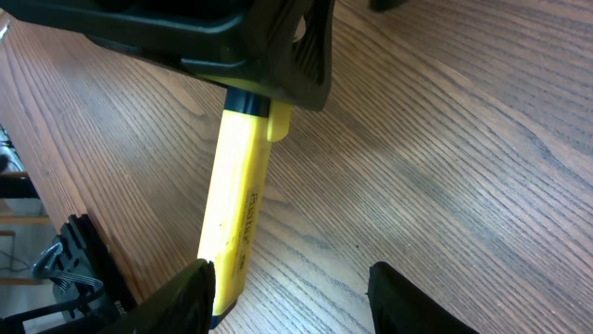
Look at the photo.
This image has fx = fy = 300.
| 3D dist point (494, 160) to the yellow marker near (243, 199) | 186 mm. |
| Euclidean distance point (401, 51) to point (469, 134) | 84 mm. |
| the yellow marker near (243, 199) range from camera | 105 mm. |
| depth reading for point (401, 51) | 239 mm. |
